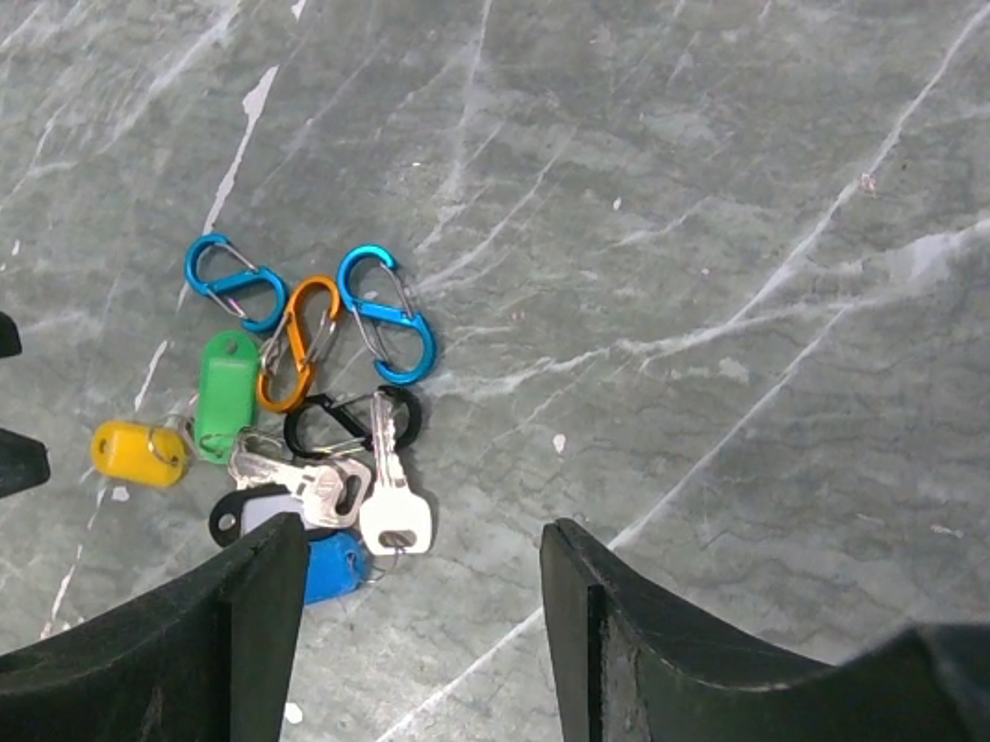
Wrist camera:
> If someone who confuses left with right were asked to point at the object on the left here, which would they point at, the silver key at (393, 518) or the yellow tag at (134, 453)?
The silver key
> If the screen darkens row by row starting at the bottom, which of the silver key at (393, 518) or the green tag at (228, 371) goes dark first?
The silver key
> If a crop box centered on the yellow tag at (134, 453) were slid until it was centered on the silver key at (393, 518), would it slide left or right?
Right
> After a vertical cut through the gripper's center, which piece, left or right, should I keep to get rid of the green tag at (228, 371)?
Right
